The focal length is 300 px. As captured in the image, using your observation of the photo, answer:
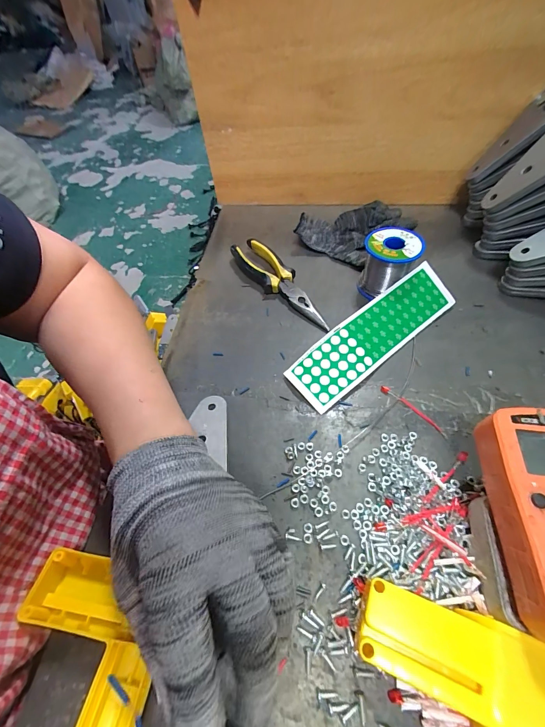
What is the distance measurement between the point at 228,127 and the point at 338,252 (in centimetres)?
25.6

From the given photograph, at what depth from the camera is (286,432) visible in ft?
0.96

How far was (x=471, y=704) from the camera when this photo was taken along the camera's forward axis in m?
0.16

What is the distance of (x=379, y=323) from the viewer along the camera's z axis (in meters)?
0.34

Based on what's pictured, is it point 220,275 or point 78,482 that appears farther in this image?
point 220,275

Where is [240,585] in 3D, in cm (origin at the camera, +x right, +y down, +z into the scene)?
(-1.4, 9.8, 13.5)

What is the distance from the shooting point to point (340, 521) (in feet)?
0.81

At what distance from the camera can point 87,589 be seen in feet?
0.75

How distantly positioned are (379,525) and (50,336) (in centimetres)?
30.5

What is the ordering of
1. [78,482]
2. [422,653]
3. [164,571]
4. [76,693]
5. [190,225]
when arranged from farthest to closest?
1. [190,225]
2. [78,482]
3. [76,693]
4. [422,653]
5. [164,571]

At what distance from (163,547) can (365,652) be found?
0.14m

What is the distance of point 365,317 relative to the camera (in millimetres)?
344

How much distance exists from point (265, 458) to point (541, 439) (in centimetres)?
20.3

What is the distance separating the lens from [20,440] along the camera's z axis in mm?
205

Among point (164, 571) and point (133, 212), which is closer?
point (164, 571)

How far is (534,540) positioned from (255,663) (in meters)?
0.16

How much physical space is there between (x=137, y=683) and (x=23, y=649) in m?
0.08

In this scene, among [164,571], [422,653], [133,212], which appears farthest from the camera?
[133,212]

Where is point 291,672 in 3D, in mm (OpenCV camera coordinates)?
(13, 202, 199)

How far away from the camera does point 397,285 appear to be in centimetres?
36.1

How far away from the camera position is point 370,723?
18.4cm

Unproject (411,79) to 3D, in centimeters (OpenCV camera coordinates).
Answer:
(17.8, -36.3, 39.0)

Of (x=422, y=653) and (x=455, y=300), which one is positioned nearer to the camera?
(x=422, y=653)
